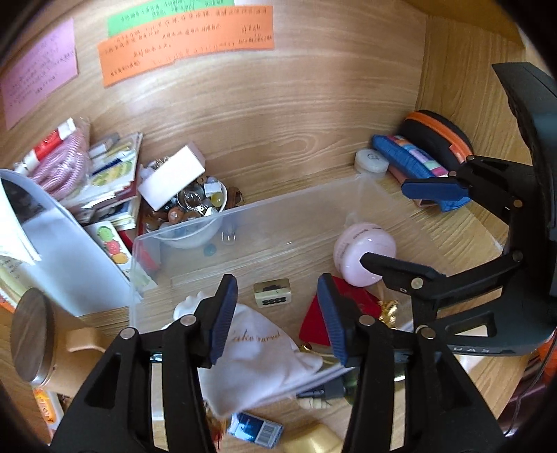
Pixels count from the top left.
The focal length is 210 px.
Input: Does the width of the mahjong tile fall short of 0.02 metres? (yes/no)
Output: no
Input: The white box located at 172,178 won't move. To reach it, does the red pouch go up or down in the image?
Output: up
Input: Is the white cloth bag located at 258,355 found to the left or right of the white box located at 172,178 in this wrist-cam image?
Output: right
